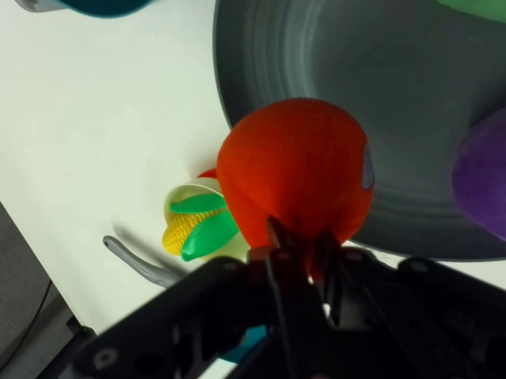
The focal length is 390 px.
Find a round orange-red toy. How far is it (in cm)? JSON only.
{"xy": [293, 165], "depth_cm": 14.7}
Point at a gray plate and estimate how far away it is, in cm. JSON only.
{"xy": [417, 65], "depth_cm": 21.9}
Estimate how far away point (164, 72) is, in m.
0.299
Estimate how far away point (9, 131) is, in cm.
41.5
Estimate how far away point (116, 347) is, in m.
0.088
